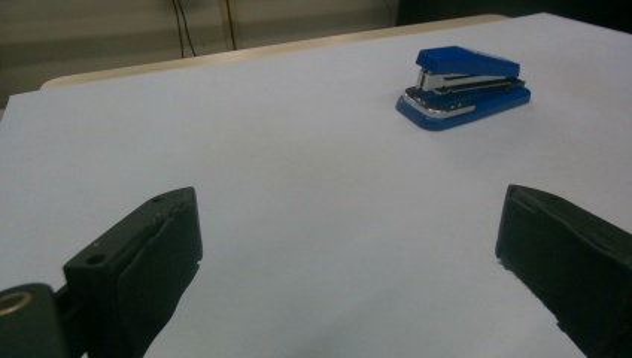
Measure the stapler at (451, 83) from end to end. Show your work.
Physical span ~ 11.5 cm
Edges: (398, 100), (516, 64)
Apparent span = sqrt((516 - 398)**2 + (100 - 64)**2) = 123 px
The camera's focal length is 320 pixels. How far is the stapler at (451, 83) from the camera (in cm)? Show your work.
Distance from the camera = focal length * physical span / apparent span = 320 * 11.5 / 123 = 29.9 cm
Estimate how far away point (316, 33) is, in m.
1.593
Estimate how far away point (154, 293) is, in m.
0.069
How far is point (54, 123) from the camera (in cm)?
28.6
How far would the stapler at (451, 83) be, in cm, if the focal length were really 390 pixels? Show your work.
Distance from the camera = focal length * physical span / apparent span = 390 * 11.5 / 123 = 36.5 cm
